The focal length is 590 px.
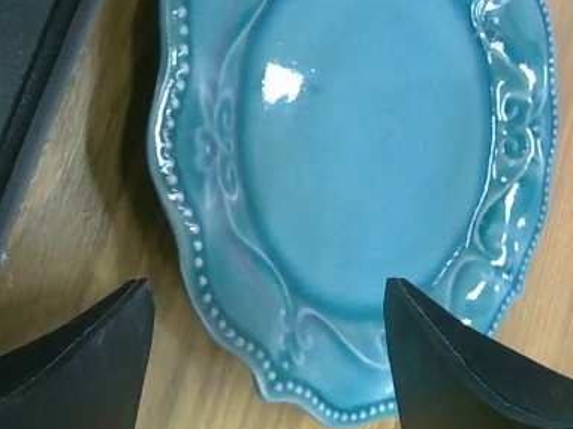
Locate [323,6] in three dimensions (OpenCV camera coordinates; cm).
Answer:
(1.2, -6.7, 18.9)

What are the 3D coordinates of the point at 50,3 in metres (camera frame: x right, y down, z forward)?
(-0.057, -0.051, 0.142)

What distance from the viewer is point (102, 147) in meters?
0.154

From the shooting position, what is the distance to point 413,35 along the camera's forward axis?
21.9cm

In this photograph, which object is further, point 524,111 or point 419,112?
point 524,111

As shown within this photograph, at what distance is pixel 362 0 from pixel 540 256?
19.4 centimetres

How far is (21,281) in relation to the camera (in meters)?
0.144

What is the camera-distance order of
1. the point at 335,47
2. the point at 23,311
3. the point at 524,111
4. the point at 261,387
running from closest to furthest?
1. the point at 23,311
2. the point at 261,387
3. the point at 335,47
4. the point at 524,111

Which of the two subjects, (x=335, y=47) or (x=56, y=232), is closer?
(x=56, y=232)

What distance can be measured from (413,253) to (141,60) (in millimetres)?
128

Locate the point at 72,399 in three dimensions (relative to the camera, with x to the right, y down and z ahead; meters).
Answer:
(-0.035, 0.030, 0.096)

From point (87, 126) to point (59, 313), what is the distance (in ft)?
0.159

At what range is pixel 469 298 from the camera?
245 mm

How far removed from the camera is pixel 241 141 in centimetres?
17.0

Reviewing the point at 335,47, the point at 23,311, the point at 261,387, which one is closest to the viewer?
the point at 23,311

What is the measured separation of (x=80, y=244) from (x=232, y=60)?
6.4cm

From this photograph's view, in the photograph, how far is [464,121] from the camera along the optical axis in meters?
0.243

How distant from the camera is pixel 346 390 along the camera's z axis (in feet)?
0.634

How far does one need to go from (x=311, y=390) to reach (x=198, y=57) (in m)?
0.104

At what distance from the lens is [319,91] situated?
0.629 feet

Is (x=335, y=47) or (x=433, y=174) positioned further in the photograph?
(x=433, y=174)

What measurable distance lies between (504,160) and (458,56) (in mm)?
53

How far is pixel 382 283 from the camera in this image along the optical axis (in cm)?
22.1
